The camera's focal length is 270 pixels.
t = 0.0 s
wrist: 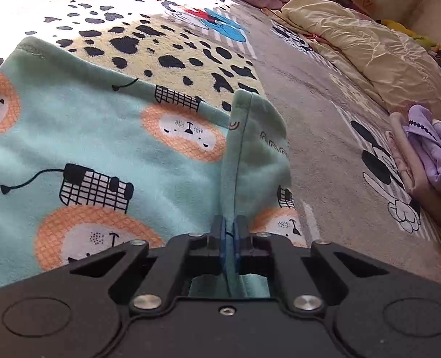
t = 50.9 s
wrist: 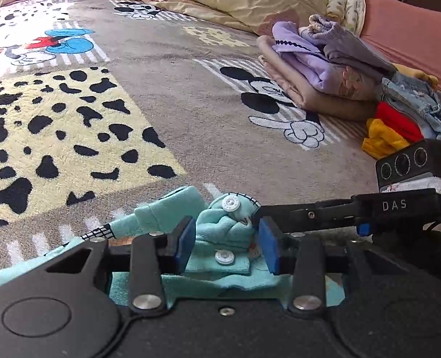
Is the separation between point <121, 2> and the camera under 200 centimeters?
yes
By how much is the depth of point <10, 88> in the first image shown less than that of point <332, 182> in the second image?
19.3 centimeters
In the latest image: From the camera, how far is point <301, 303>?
6.0 centimeters
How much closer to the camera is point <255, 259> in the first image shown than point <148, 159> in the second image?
16.7 centimeters
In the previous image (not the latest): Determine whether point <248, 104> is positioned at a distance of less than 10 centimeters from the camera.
no
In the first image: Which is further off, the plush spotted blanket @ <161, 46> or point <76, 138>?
the plush spotted blanket @ <161, 46>
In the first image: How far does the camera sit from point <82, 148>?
14.4 centimeters
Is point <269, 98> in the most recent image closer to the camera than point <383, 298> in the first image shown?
no
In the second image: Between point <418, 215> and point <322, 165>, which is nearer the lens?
point <418, 215>
